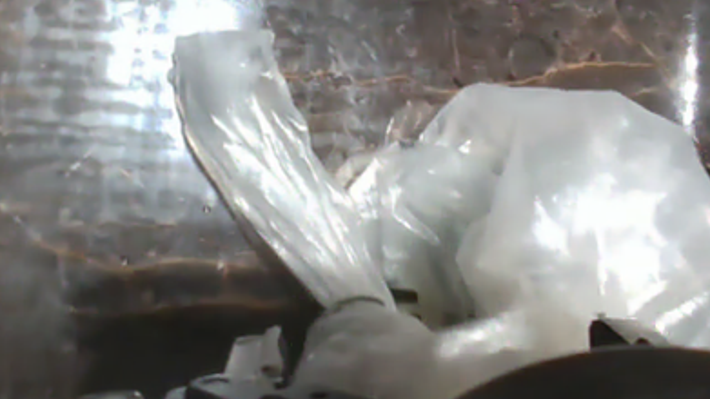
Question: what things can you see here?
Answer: there's some shiny clear plastic, a brownish reflective surface behind it, and some dark parts along the bottom edge.

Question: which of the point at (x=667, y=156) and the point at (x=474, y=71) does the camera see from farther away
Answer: point at (x=474, y=71)

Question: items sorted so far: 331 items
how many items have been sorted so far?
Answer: 331 items have been sorted so far.

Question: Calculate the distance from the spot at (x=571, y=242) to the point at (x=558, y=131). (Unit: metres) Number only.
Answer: 0.035

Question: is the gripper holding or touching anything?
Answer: it looks like it's up against some crinkly, see-through plastic, but it's hard to tell if it's actually gripping it.

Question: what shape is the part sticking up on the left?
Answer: it's a long, flattened strip that leans to the left at the top.

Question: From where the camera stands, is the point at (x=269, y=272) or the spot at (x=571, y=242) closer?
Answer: spot at (x=571, y=242)

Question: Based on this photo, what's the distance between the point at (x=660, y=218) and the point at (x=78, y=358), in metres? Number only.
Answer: 0.201

